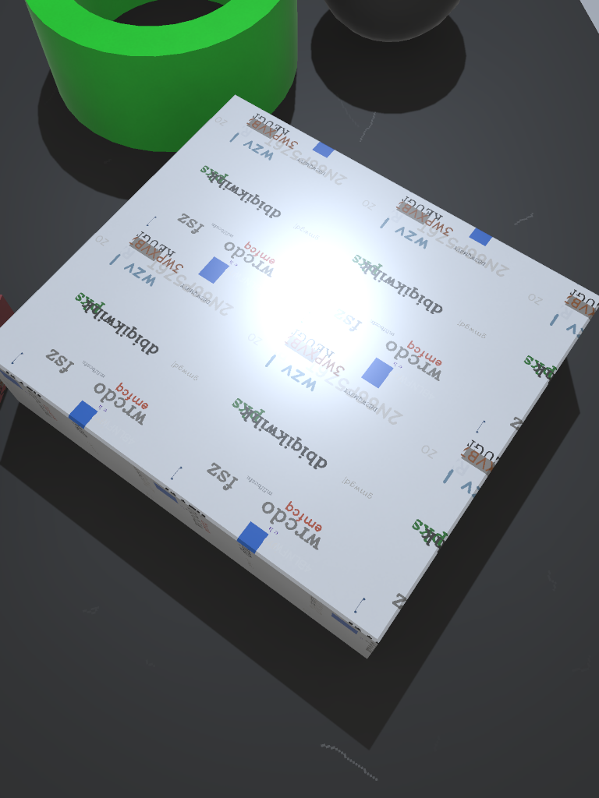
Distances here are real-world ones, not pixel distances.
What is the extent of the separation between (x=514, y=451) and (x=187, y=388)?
113 mm

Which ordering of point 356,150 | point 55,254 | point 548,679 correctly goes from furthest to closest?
point 356,150
point 55,254
point 548,679

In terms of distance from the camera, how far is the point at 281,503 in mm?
214

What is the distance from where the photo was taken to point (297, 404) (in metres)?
0.226

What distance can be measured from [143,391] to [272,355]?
40 mm

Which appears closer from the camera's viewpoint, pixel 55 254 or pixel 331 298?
pixel 331 298

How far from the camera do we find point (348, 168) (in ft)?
0.860

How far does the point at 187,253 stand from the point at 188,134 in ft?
0.276

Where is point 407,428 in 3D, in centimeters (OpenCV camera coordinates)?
(3.1, 0.8, 22.3)

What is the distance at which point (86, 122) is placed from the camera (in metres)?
0.317

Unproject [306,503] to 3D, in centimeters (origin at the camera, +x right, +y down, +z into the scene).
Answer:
(0.2, 2.9, 21.4)

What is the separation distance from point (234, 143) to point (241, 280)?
0.056 m

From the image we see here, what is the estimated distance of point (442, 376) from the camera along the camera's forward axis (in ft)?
0.753

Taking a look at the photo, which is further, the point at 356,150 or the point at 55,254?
the point at 356,150

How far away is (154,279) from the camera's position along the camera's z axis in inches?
9.61

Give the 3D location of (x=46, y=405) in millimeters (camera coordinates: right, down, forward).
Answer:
(-77, 2, 234)

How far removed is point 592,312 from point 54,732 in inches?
8.08

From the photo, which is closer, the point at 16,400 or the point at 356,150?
the point at 16,400

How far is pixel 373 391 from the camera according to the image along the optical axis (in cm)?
22.8

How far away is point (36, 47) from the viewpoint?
34.0cm

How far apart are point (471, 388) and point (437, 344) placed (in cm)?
1.7

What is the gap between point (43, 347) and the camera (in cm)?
23.4

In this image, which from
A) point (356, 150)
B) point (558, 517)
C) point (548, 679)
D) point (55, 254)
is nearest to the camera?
point (548, 679)
